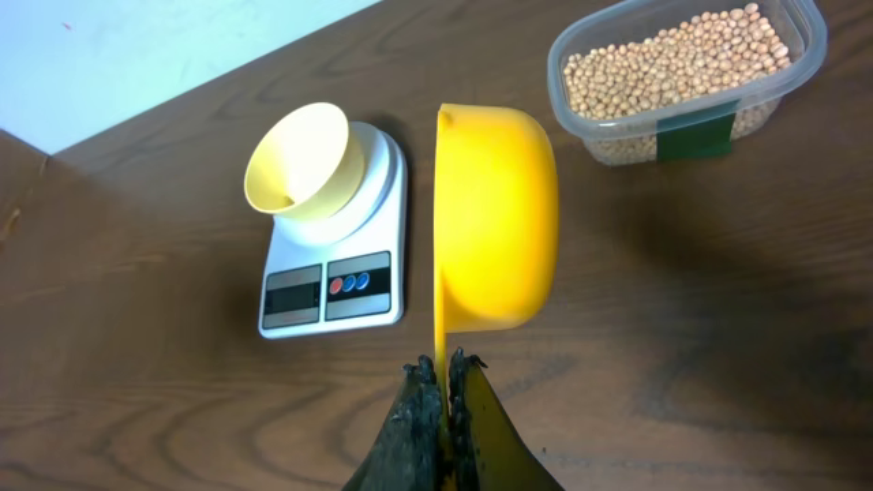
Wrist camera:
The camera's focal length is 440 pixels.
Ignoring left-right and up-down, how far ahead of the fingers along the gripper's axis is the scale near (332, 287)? around 27.4 centimeters
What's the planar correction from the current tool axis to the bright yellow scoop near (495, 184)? right by 1.4 centimeters and up by 4.2 centimeters
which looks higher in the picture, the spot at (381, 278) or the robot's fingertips the spot at (381, 278)
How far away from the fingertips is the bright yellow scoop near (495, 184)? around 5.0 centimeters
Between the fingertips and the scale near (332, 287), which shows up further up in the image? the scale near (332, 287)
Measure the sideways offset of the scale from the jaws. left by 9.2 centimeters
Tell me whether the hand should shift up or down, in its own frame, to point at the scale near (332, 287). down
